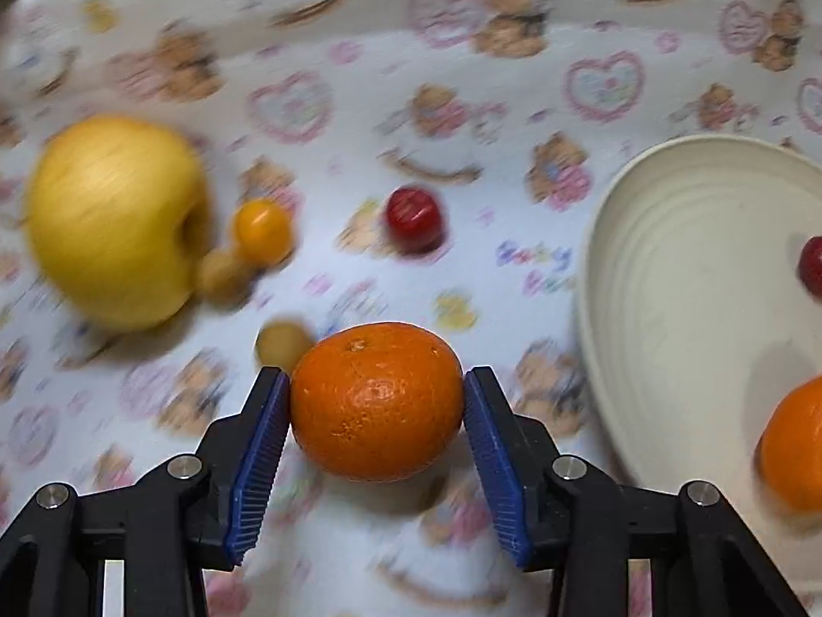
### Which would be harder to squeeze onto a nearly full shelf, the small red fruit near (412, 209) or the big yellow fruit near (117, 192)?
the big yellow fruit

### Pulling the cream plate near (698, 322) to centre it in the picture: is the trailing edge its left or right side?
right

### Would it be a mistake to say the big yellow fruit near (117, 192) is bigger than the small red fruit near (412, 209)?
no

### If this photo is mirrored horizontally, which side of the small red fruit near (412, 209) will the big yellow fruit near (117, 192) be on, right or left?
right

